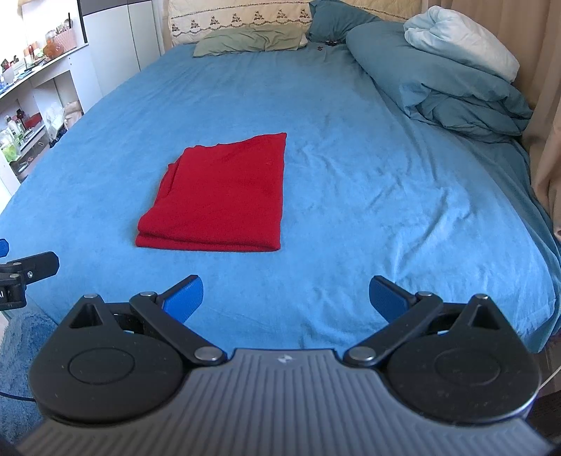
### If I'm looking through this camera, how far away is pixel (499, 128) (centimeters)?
52.2 centimetres.

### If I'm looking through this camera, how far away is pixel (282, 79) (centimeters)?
83.7 centimetres.

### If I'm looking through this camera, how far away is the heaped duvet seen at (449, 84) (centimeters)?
52.9 centimetres.

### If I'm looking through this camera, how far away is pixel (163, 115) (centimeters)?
65.6 centimetres.

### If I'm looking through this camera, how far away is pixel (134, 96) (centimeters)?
82.0 centimetres.

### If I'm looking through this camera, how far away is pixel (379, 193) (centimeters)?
41.3 centimetres.

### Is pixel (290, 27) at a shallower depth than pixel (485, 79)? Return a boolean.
False

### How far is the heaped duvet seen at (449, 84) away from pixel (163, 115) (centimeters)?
80.5 centimetres.

